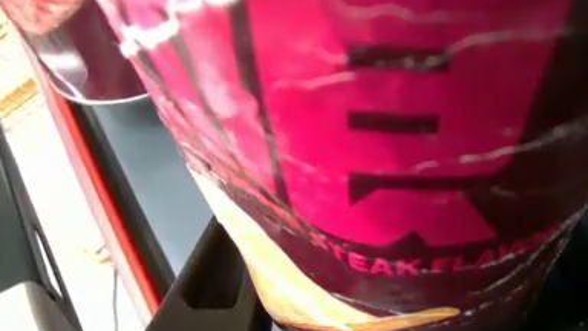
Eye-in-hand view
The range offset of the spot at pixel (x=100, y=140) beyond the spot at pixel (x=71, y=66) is 0.049 m.
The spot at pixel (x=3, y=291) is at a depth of 0.349 m.
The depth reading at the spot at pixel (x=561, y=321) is 0.080 m.
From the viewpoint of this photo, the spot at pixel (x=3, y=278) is 0.355 m away.
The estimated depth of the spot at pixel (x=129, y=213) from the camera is 0.202 m.
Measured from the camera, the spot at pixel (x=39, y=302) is 0.346 m away.
